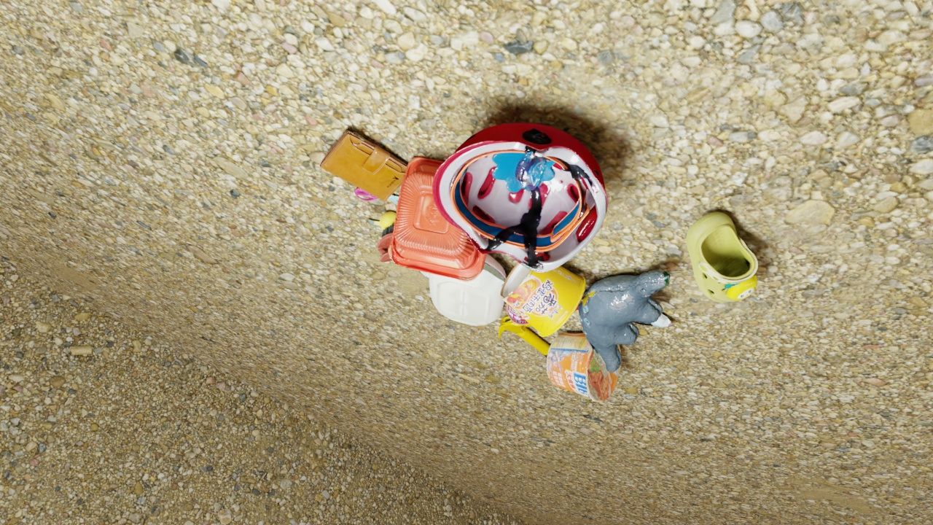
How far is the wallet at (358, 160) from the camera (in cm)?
113.1
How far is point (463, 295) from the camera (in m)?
1.359
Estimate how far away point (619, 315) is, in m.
1.207
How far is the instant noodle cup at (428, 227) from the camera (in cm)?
106.5
